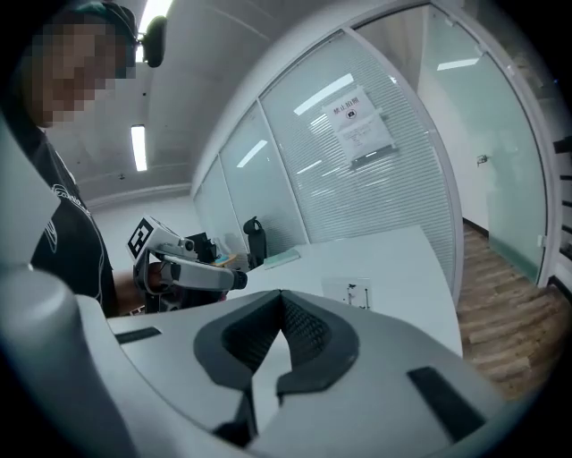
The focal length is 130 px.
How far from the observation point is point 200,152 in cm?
251.2

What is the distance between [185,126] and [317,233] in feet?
11.88

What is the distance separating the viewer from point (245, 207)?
6.021 feet

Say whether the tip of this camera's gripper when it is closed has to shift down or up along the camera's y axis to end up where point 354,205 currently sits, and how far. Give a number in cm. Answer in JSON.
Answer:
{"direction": "up", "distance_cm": 20.7}

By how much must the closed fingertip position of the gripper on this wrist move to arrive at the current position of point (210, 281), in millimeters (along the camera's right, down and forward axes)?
(-76, 10, 30)

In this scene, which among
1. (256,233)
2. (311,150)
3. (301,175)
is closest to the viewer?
(311,150)

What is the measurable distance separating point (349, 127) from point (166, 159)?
4321 millimetres

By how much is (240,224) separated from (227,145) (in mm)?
1245

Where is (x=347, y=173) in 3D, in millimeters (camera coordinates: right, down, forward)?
(459, -385, 878)

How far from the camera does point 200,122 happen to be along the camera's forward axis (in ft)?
7.43

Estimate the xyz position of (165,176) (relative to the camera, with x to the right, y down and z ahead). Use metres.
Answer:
(-3.436, -1.461, 3.068)

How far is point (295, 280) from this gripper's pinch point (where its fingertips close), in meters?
0.54

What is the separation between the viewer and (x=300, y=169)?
3.713 ft

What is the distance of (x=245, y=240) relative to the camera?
2031mm

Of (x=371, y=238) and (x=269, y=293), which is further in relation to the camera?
(x=371, y=238)

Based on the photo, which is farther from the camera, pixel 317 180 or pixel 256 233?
pixel 256 233

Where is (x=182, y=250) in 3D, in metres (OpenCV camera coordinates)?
(-0.168, 0.039, 0.193)

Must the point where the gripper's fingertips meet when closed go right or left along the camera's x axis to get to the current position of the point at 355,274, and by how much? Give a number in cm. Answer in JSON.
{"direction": "right", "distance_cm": 27.8}

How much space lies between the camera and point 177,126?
7.005 feet

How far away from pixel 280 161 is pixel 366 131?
2.640ft

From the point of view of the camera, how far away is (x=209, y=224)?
3030 mm

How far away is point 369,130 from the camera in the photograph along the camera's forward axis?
0.68 meters

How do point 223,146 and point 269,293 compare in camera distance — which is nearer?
point 269,293

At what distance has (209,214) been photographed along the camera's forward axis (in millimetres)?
2851

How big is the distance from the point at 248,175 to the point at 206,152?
62.02 inches

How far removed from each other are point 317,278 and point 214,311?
0.54 m

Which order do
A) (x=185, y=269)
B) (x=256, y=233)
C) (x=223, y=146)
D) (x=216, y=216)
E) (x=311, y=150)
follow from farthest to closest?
(x=216, y=216), (x=223, y=146), (x=256, y=233), (x=311, y=150), (x=185, y=269)
